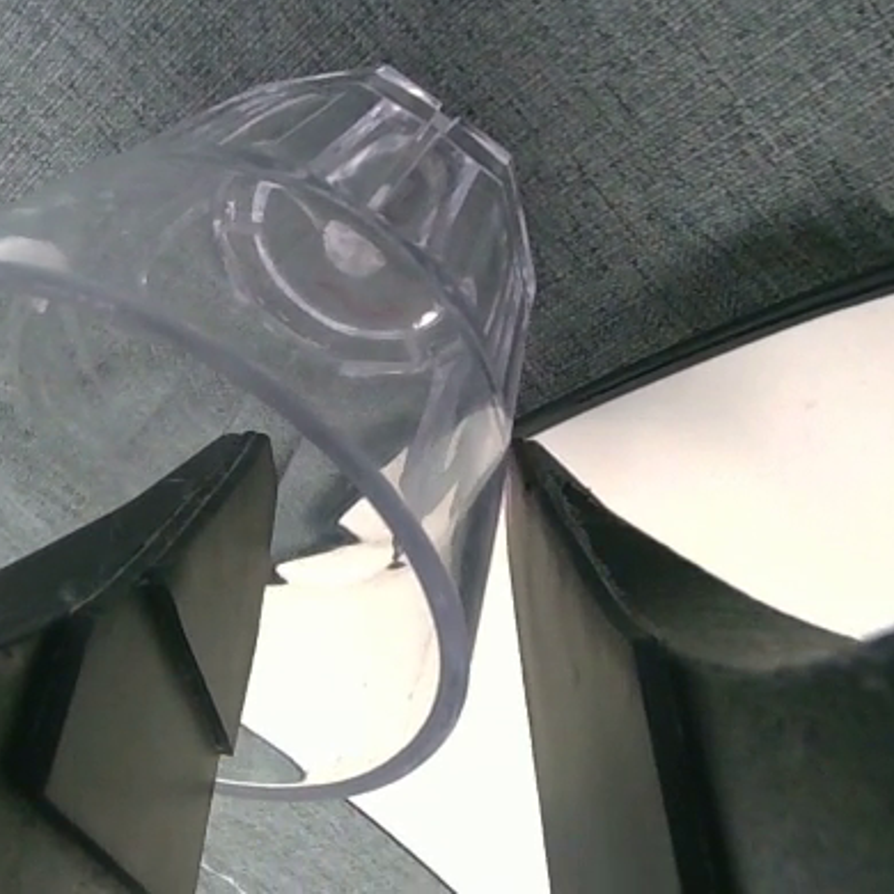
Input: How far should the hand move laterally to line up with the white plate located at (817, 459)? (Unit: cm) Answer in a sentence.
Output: I need to move sideways to line up with the white plate located at (817, 459), and the move is 7.4 centimetres to the right.
